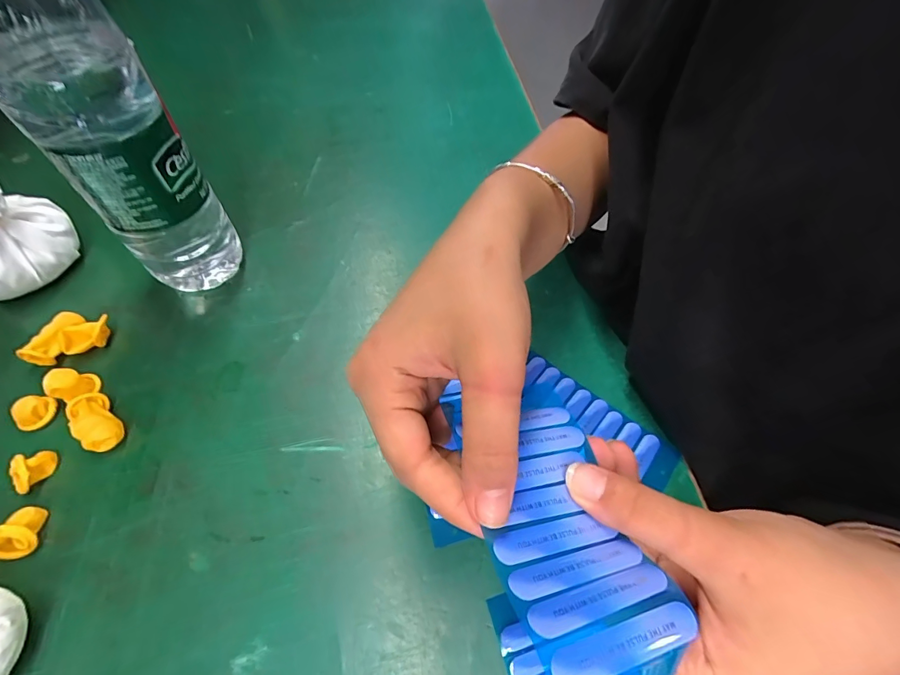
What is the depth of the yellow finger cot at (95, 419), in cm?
23.8
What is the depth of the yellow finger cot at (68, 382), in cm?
24.7
